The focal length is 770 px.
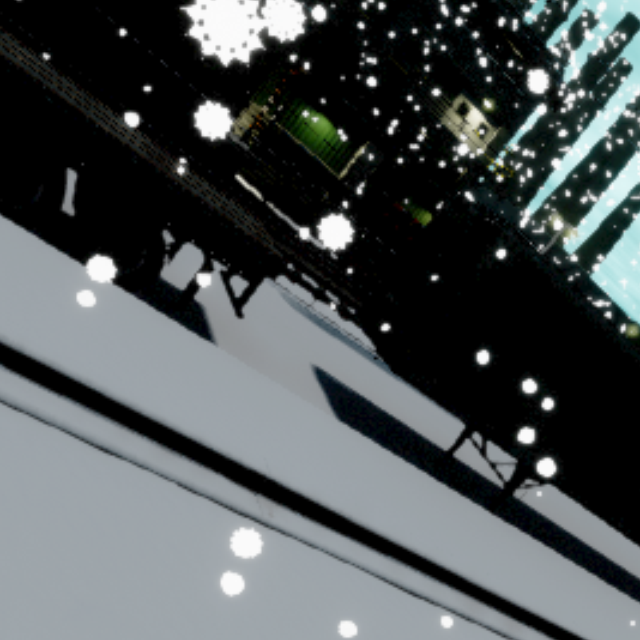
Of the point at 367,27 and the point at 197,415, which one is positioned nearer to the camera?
the point at 197,415

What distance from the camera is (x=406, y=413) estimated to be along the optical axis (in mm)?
16465

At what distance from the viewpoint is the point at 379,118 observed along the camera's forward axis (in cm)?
4252

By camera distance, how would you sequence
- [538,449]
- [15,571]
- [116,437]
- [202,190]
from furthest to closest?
[538,449] → [202,190] → [116,437] → [15,571]

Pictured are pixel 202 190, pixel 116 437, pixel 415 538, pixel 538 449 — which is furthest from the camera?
pixel 538 449

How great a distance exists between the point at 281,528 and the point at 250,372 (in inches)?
120

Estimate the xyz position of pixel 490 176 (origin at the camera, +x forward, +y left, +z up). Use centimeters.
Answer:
(4134, -925, 745)

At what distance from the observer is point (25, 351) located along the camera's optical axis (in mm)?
6200

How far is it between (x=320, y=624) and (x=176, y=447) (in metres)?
1.96

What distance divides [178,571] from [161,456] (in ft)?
4.59

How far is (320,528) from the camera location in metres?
7.26

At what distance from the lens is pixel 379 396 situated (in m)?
16.1

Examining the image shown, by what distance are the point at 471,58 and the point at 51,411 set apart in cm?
4048

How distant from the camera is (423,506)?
937 centimetres

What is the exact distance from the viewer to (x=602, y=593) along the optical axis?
11872 mm

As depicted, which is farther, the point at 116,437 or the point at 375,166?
the point at 375,166

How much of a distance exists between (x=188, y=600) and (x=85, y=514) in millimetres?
871

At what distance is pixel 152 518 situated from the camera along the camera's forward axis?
18.8ft

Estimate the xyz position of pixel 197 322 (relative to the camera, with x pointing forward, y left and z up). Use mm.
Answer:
(11885, 1675, -127)

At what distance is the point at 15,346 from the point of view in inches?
243

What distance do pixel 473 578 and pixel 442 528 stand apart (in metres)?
1.06

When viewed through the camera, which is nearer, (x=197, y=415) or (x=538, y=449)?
(x=197, y=415)

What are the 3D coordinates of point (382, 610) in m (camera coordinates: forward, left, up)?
(6.70, -0.57, -2.65)
